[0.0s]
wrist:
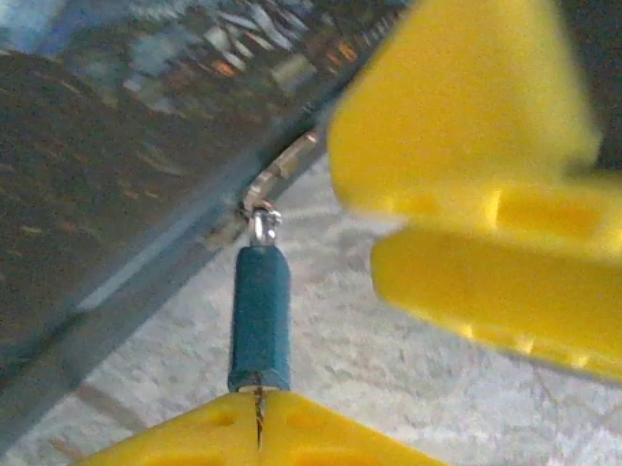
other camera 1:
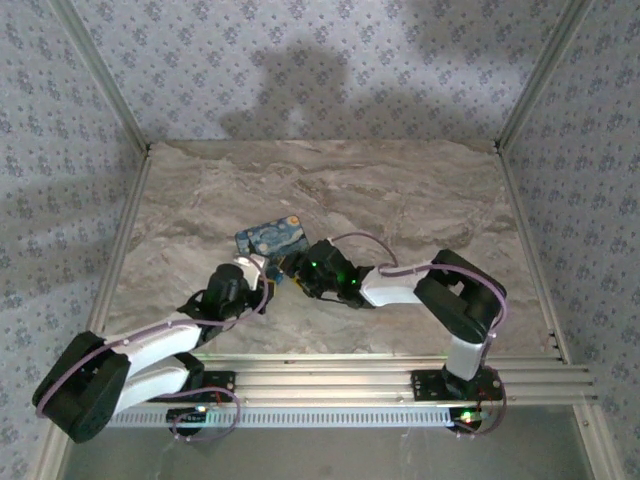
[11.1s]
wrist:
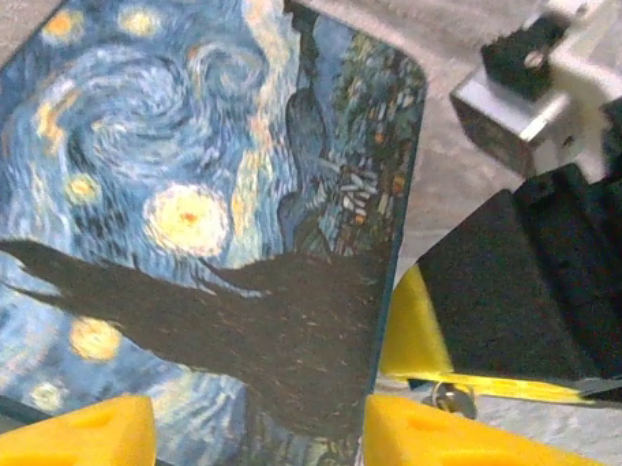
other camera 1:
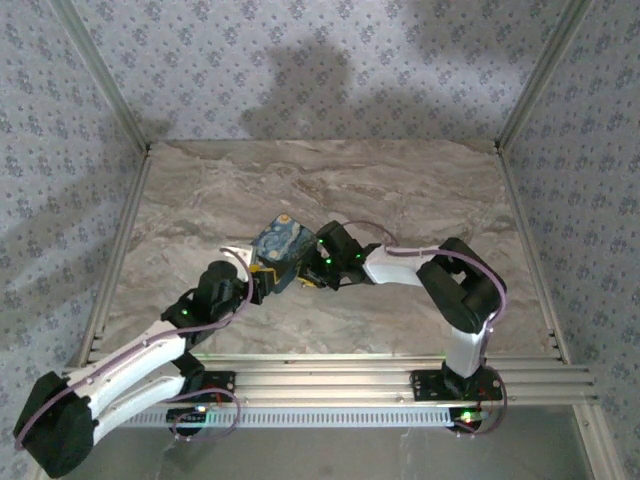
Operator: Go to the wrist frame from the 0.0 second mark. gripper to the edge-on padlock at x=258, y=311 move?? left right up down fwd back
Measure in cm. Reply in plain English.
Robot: To land the fingertips on the edge-on padlock at x=258, y=311, translate the gripper 0.1 cm right, 1.3 cm up and 1.5 cm forward.
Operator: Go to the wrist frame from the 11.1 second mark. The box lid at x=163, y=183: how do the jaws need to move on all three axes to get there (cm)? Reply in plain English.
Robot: In gripper coordinates, the offset from the fingertips to the box lid at x=163, y=183 is 2.5 cm left, 1.7 cm up and 6.9 cm forward.
